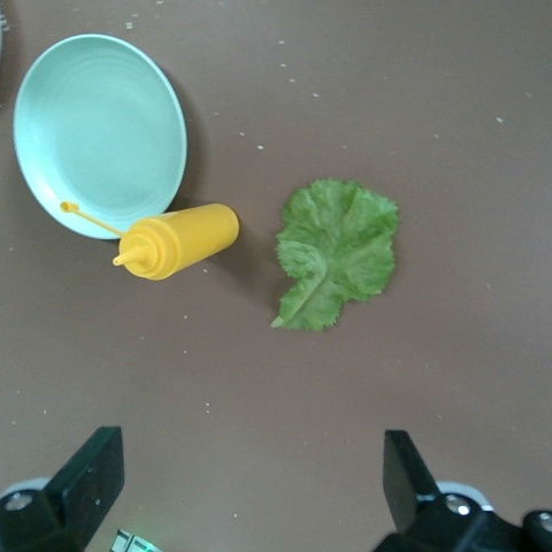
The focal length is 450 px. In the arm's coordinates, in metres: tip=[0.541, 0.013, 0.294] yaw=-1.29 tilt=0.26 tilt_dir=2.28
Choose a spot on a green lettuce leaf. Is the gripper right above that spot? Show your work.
Green lettuce leaf: pixel (336, 238)
Spot straight below the gripper: (342, 275)
Error right in the picture ≈ -0.006 m
Error up in the picture ≈ 0.036 m
Picture right, in the arm's axes = (cos(yaw), sin(yaw)) = (cos(-1.29), sin(-1.29)) = (0.277, -0.961)
Picture up, in the arm's axes = (-sin(yaw), cos(yaw)) = (0.961, 0.277)
Move = error right * picture right + error up * picture up = -0.006 * (0.277, -0.961) + 0.036 * (0.961, 0.277) = (0.033, 0.016) m
New position = tip + move = (0.541, 0.013) + (0.033, 0.016) = (0.574, 0.029) m
Distance to move = sqrt(0.033^2 + 0.016^2) = 0.037 m
Lined up (within 0.02 m)? 0.037 >= 0.02, so no
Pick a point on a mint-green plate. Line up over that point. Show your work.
Mint-green plate: pixel (98, 120)
Spot straight below the gripper: (342, 275)
Error right in the picture ≈ -0.259 m
Error up in the picture ≈ 0.156 m
Picture right, in the arm's axes = (cos(yaw), sin(yaw)) = (cos(-1.29), sin(-1.29)) = (0.277, -0.961)
Picture up, in the arm's axes = (-sin(yaw), cos(yaw)) = (0.961, 0.277)
Move = error right * picture right + error up * picture up = -0.259 * (0.277, -0.961) + 0.156 * (0.961, 0.277) = (0.078, 0.292) m
New position = tip + move = (0.541, 0.013) + (0.078, 0.292) = (0.619, 0.305) m
Distance to move = sqrt(0.078^2 + 0.292^2) = 0.302 m
Lined up to begin with (within 0.02 m)? 0.302 >= 0.02, so no
